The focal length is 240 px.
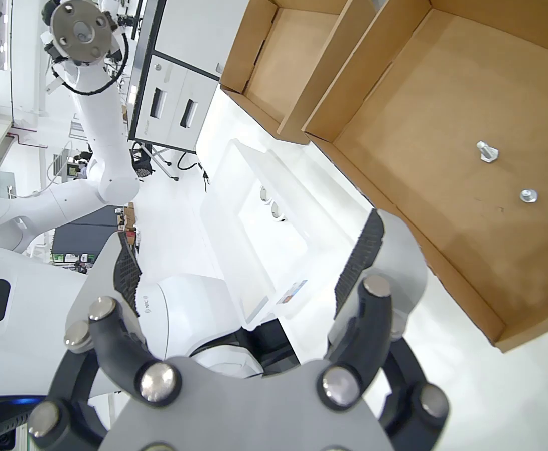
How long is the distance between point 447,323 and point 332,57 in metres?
0.37

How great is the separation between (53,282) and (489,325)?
58.1 centimetres

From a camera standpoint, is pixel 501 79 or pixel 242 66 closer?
pixel 501 79

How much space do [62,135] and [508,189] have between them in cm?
728.0

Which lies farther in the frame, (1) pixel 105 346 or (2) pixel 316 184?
(2) pixel 316 184

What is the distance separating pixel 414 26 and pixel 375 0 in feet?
0.32

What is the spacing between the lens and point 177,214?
2721mm

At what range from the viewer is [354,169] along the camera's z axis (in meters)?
0.33

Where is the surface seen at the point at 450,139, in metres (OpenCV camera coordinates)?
(0.195, -0.095, 0.268)

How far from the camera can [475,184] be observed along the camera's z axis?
249 mm

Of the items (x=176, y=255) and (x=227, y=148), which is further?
(x=176, y=255)

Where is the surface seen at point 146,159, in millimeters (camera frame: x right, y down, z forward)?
(-1433, -727, 2527)

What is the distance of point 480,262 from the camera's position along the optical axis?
243 mm

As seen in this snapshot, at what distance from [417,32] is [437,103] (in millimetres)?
107

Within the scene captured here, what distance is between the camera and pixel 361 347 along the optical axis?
0.214 feet

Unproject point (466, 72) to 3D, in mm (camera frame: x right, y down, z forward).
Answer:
(211, -167, 257)

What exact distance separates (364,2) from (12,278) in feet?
2.14

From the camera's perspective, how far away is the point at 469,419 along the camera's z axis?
23.8 centimetres

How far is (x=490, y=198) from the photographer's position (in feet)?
0.79

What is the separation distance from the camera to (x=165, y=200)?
3069 millimetres

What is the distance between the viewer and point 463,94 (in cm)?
25.9

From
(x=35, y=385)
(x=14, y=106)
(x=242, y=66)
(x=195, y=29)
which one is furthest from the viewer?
(x=14, y=106)

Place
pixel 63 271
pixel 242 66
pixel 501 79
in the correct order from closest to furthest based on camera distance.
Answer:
1. pixel 501 79
2. pixel 63 271
3. pixel 242 66
